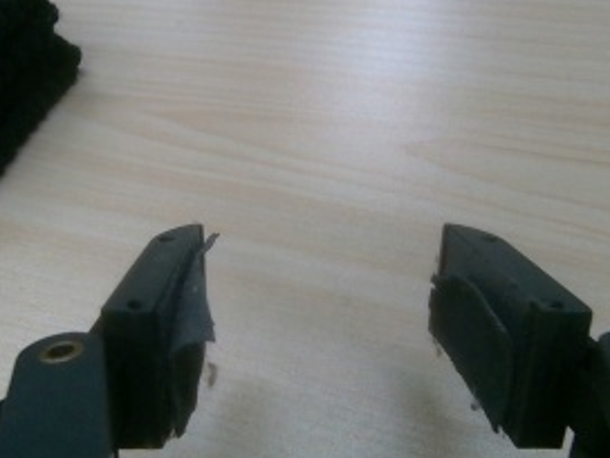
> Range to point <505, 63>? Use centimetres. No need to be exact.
20 centimetres
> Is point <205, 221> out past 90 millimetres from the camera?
yes
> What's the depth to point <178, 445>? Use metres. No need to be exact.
0.11 metres
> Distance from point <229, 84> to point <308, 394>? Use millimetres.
134 millimetres
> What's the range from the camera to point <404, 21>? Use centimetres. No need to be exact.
22 centimetres
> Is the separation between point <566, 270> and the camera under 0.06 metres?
no
